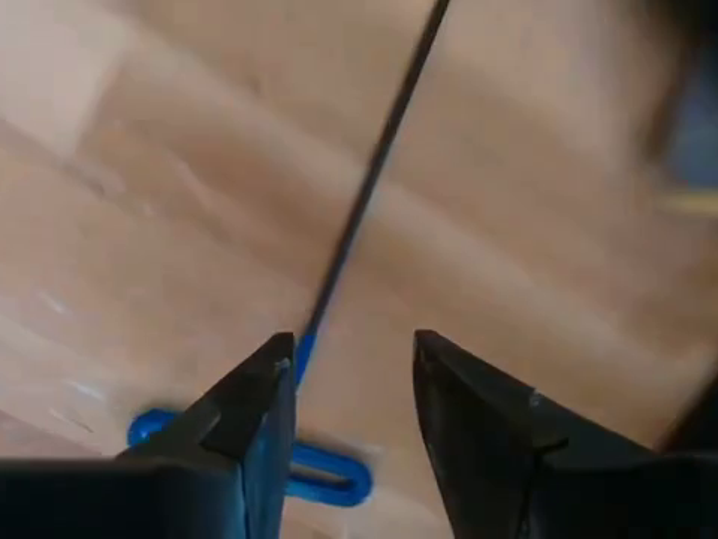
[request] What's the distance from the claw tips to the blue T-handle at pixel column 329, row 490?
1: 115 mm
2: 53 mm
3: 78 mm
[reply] 3: 78 mm
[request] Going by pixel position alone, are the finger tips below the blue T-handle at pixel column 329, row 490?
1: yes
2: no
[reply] 2: no
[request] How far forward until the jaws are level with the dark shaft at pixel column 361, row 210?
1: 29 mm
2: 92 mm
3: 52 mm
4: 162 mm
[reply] 3: 52 mm
